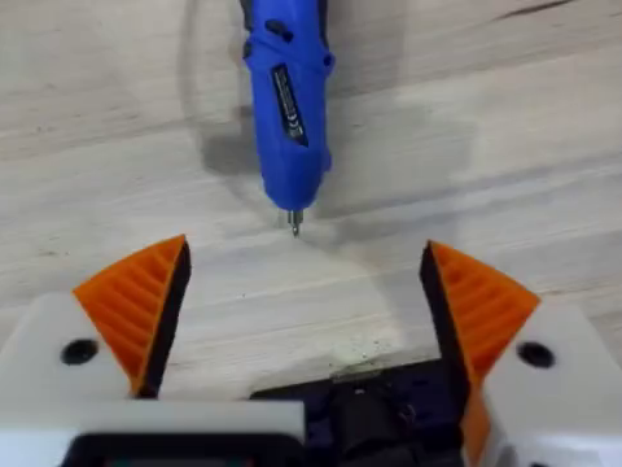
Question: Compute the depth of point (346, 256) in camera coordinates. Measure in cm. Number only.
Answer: 38.1

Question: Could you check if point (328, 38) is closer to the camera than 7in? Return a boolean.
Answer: False

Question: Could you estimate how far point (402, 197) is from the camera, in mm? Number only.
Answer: 364

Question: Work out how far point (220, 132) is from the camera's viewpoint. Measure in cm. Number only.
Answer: 33.1

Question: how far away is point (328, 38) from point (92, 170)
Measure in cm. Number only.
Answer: 18.9

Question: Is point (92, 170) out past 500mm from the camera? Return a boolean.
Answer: False

